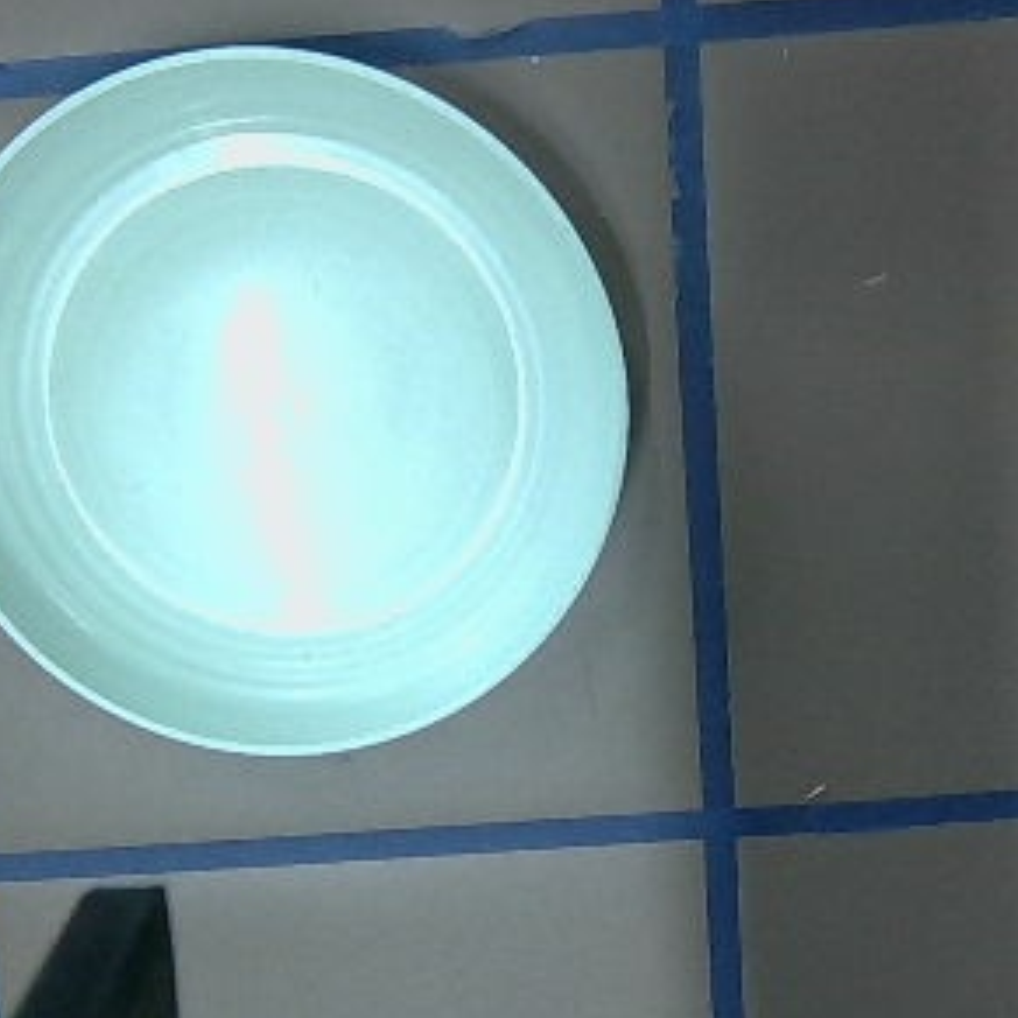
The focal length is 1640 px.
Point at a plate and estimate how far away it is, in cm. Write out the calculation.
Location: (274, 369)
Edges: (159, 728), (378, 71)
Span in the image = sqrt((378 - 159)**2 + (728 - 71)**2) = 693 px
Physical span ~ 19.6 cm
Depth = focal length * physical span / span in the image = 1640 * 19.6 / 693 = 46.4 cm
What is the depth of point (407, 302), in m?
0.457
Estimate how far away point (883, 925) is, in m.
0.511
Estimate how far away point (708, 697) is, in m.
0.493
